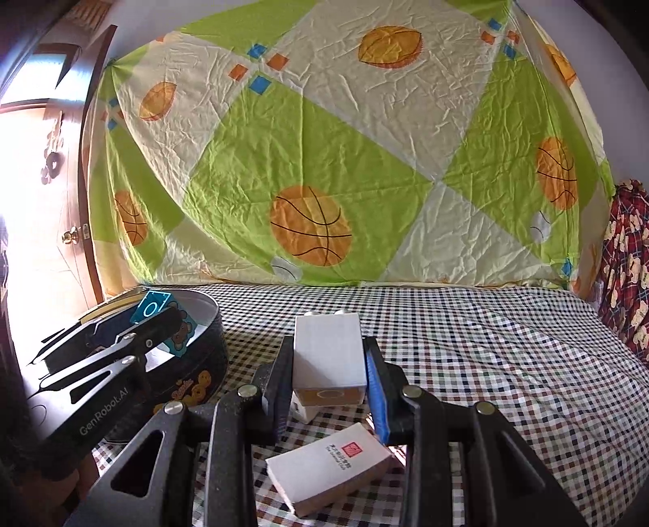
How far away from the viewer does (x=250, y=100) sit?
15.38 inches

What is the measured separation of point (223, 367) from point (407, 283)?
37.1 centimetres

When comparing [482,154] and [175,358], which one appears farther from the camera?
[482,154]

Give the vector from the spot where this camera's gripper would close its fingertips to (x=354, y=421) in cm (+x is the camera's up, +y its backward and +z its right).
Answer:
(-9.1, -6.7, 2.3)

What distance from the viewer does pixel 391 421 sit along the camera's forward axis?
6.5 cm

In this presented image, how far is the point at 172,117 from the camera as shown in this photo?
1.357 ft

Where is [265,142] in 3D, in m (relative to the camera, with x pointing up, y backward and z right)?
(0.263, -0.418, -0.120)

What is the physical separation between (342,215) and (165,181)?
43.8cm

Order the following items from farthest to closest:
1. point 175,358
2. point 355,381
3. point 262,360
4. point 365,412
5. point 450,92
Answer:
1. point 450,92
2. point 262,360
3. point 365,412
4. point 175,358
5. point 355,381

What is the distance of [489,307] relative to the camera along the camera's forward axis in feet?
1.207

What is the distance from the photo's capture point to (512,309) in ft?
1.126

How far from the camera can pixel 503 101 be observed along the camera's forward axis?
0.308 metres

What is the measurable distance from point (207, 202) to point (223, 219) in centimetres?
5.5

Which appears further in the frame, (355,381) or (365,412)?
(365,412)

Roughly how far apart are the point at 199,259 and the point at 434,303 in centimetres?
52.4

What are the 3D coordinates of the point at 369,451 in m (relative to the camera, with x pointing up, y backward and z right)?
(-0.119, -0.140, 0.029)

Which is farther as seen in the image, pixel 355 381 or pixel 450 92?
pixel 450 92

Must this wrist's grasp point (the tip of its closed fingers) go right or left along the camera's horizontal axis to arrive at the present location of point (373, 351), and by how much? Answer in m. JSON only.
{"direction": "right", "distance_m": 0.019}

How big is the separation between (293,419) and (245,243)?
0.397 meters

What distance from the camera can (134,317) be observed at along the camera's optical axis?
0.141 meters

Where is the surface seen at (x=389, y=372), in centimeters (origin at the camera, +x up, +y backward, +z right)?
(-3.5, -8.8, 2.3)

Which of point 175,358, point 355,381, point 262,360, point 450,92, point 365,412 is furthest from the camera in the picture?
point 450,92

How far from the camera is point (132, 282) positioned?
610 mm

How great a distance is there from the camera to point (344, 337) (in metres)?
0.111

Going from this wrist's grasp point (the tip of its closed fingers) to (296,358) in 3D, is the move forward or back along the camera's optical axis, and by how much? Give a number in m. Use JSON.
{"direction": "back", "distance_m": 0.025}

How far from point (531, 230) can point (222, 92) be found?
0.714 meters

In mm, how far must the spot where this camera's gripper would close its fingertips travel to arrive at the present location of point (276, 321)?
276
